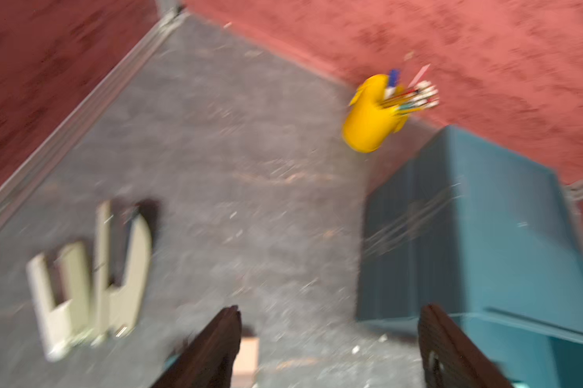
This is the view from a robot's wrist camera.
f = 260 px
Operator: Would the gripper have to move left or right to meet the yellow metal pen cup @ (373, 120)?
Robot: right
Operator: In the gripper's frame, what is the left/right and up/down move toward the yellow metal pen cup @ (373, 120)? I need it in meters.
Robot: 0.081 metres to the right, 0.058 metres down
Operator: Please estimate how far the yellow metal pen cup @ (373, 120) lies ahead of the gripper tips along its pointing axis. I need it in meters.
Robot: 0.412 metres
